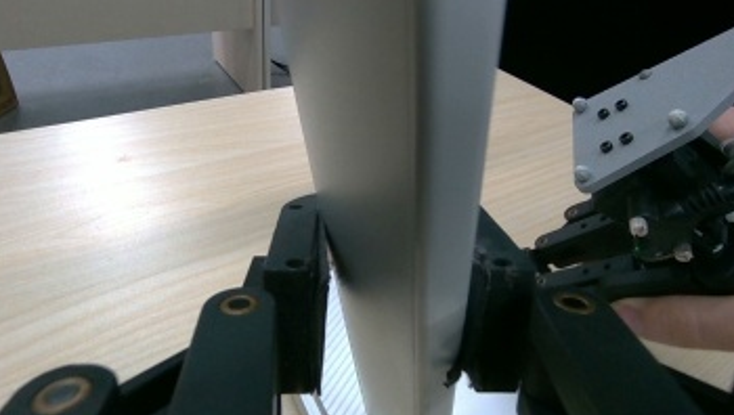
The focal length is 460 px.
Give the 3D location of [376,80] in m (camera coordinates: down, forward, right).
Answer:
(-0.016, 0.056, 0.001)

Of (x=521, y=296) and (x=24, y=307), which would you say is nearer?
(x=521, y=296)

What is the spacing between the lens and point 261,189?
371mm

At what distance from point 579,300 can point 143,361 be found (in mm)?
238

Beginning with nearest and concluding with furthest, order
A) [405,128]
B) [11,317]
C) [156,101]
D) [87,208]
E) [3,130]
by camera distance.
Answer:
[405,128], [11,317], [87,208], [3,130], [156,101]

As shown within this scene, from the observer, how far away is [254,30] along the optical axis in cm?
163.6

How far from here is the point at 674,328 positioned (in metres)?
0.181

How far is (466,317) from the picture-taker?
0.266ft

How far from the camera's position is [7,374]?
225 millimetres

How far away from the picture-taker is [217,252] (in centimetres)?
30.9

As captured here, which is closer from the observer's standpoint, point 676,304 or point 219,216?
point 676,304

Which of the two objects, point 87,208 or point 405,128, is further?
point 87,208

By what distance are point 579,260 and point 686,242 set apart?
74mm

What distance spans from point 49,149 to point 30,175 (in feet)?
0.127

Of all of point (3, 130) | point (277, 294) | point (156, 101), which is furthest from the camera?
point (156, 101)

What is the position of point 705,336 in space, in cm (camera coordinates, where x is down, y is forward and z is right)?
(4.7, 17.5, 12.5)

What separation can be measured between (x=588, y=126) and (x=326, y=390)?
16.6cm

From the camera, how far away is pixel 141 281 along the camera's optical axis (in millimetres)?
282

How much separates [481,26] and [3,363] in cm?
29.1

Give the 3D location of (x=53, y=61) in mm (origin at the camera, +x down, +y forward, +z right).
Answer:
(-661, 1961, -1422)

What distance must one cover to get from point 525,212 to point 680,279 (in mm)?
208

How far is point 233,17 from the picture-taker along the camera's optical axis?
156.1 centimetres

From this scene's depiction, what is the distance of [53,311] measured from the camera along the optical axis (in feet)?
0.842
